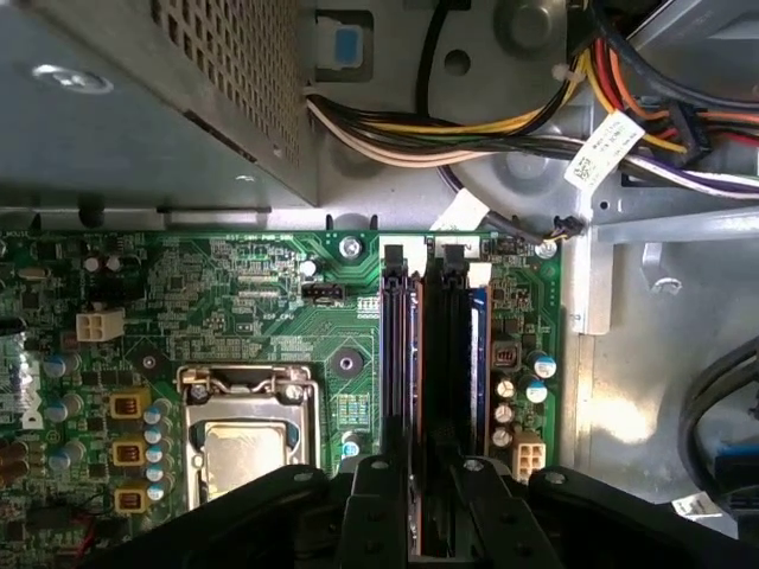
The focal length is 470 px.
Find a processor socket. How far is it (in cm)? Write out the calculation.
Position in the image: (252, 415)
Endpoints: (186, 437), (318, 427)
Size in pixels = √((318 − 186)² + (437 − 427)²) = 132 px
Actual size ≈ 4.9 cm
Depth = focal length × actual size ÷ size in pixels = 470 × 4.9 ÷ 132 = 17.4 cm
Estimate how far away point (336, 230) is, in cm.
17.4
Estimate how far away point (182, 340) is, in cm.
17.6
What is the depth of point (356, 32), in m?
0.18
